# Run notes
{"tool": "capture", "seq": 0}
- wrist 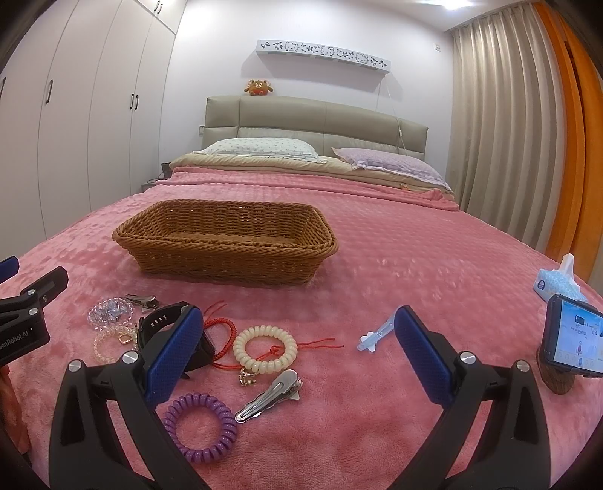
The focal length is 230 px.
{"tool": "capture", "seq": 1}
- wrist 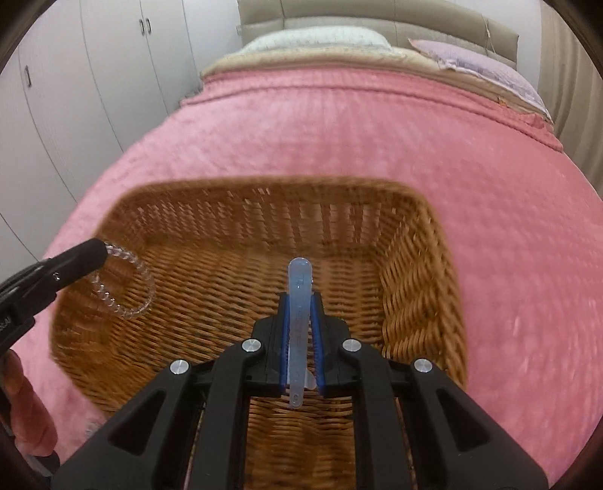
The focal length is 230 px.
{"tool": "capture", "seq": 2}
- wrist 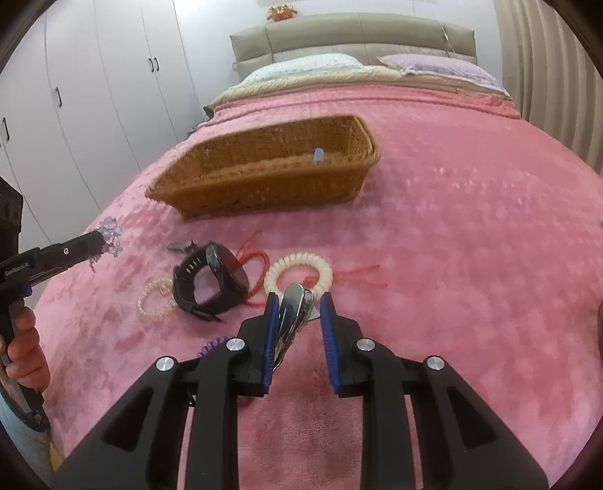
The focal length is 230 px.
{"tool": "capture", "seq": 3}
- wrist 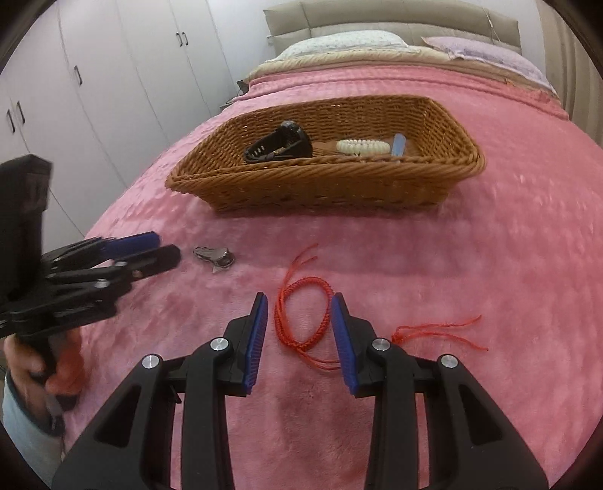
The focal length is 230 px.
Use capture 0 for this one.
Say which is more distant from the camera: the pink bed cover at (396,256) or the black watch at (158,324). the pink bed cover
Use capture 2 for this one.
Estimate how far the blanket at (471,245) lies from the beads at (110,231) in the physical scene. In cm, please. 33 centimeters
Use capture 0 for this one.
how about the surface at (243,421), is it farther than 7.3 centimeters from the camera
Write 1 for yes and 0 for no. 1
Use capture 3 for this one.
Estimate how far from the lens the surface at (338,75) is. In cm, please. 72 centimeters
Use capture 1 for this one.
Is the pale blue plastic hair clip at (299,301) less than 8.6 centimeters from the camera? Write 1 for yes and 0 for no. 0
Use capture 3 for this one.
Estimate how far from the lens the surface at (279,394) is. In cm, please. 11 centimeters
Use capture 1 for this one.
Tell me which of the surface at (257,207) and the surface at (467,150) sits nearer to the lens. the surface at (257,207)
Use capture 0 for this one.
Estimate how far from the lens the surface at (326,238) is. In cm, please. 28 centimeters
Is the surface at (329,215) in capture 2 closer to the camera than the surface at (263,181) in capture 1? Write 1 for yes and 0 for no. 0
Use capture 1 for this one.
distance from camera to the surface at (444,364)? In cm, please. 8 centimeters
